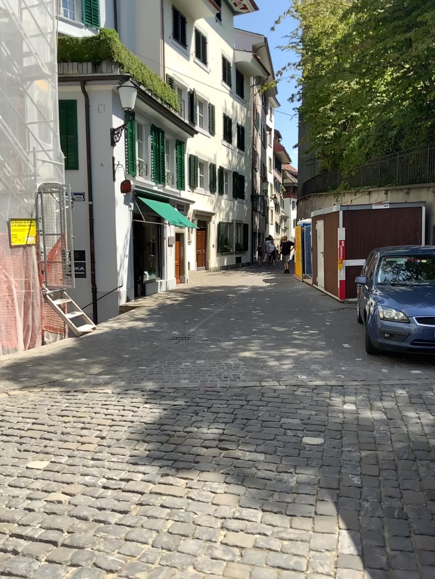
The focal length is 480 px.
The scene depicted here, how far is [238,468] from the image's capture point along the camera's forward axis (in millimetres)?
3354

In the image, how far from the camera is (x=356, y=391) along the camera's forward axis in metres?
5.00

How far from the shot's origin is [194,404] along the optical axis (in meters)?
4.72

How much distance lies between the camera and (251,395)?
16.2 ft

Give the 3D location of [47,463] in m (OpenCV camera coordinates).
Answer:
(-1.24, 1.28, 3.50)

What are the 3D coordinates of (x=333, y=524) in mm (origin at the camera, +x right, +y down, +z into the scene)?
(631, 1307, 2654)

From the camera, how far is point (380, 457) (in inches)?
137

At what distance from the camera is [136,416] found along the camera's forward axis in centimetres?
446

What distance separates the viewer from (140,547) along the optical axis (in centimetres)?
244

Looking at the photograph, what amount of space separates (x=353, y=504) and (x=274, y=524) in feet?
1.74

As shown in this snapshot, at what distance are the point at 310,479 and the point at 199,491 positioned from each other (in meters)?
0.74

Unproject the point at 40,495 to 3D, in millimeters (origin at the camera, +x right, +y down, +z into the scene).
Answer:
(-1120, 1310, 3037)

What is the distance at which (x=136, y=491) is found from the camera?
120 inches

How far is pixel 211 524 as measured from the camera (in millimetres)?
2666
